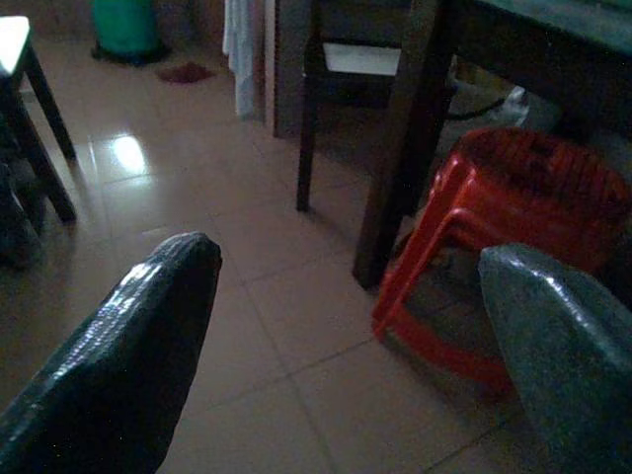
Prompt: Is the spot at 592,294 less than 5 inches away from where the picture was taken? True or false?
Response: true

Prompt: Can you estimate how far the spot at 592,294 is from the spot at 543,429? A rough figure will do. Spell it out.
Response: one inch

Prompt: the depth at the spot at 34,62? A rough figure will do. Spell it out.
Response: forty-three inches

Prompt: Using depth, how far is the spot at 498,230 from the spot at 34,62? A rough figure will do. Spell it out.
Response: fifty inches

